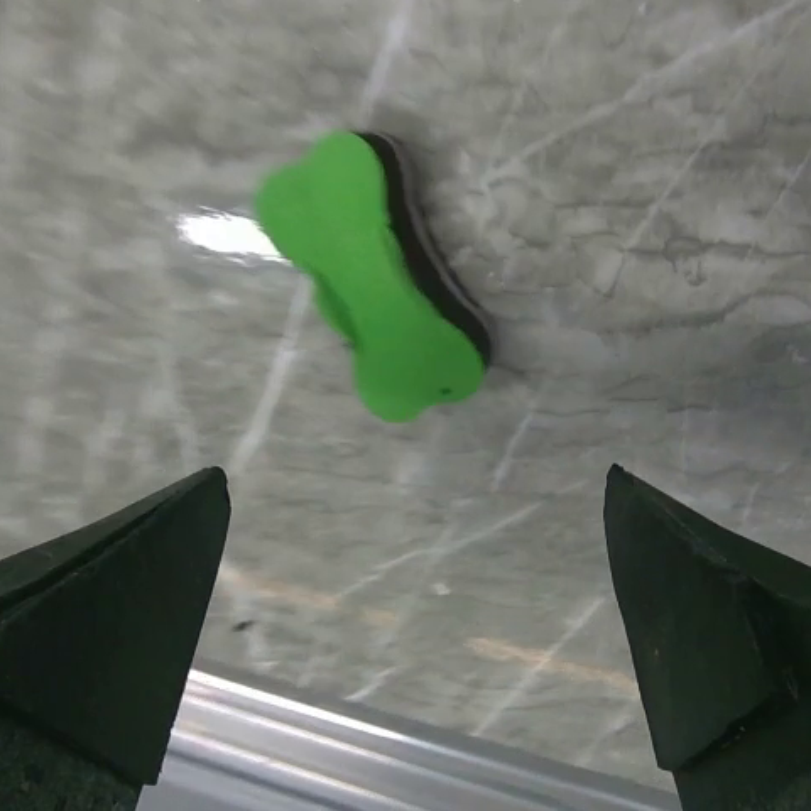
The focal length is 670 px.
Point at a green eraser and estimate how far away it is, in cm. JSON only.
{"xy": [338, 212], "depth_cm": 16.0}
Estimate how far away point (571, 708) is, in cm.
24.1
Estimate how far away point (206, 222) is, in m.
0.193
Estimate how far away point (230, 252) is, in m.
0.196
